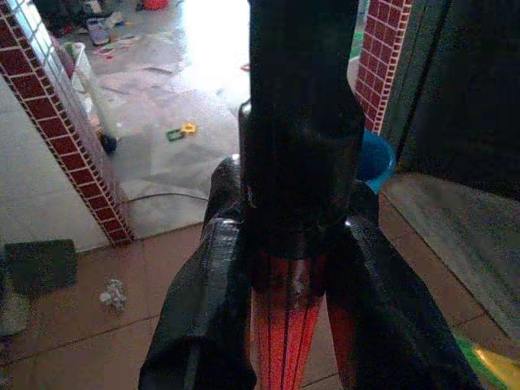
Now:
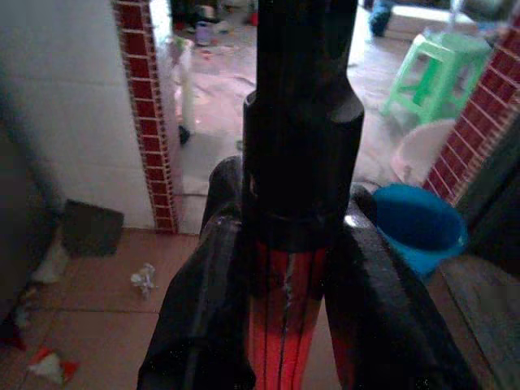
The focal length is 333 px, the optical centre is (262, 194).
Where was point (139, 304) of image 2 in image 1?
[116, 320]
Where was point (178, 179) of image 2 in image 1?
[117, 188]
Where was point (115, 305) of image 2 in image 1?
[94, 329]
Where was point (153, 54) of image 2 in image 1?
[37, 68]
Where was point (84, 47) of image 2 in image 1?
out of view
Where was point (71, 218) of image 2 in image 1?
[16, 262]
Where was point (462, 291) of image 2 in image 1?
[407, 206]
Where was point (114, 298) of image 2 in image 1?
[90, 322]
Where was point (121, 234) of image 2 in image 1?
[77, 260]
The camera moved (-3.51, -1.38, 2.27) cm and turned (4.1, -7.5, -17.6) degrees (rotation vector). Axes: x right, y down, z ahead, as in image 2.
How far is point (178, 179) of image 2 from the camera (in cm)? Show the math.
Match in image 1: (117, 188)
Lens distortion: small
Corrected for the turn = (117, 188) rotated by (-4.1, 7.5, 17.6) degrees = (171, 176)
Parallax in x = 171 - 178 = -7 px, too small to triangulate
Depth ≈ 107.1 cm
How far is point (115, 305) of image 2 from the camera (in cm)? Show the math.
Match in image 1: (94, 329)
Lens distortion: small
Corrected for the turn = (94, 329) rotated by (-4.1, 7.5, 17.6) degrees = (107, 298)
Parallax in x = 107 - 115 = -8 px, too small to triangulate
Depth ≈ 90.0 cm
